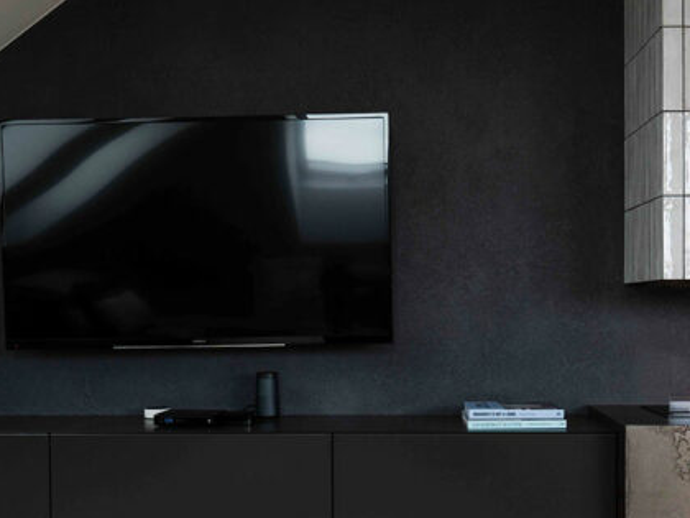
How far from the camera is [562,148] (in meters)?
3.03

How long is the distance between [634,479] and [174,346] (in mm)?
1553

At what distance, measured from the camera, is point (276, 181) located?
2.95m

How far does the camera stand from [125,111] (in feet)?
10.3

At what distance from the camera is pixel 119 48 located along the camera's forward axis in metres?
3.17

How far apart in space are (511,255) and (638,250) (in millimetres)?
431

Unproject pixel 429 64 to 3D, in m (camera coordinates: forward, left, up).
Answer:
(3.08, -0.30, 0.68)

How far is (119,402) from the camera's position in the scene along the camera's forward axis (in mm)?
3091

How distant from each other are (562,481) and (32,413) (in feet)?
6.14

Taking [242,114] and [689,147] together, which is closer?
[689,147]

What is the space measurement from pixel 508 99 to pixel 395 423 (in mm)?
1205

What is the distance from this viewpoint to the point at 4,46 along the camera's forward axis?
3176mm

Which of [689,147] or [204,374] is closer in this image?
[689,147]

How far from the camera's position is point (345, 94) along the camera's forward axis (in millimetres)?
3097

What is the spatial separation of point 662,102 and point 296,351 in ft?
4.76

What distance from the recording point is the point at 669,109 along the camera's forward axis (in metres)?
2.60

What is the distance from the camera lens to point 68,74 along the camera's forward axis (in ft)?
10.4

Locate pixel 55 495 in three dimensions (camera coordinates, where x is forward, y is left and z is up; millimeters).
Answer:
(2650, 896, -733)

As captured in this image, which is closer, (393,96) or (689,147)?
(689,147)

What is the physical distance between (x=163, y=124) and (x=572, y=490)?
5.90ft

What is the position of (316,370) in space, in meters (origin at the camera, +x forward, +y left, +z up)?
(3.03, 0.10, -0.40)
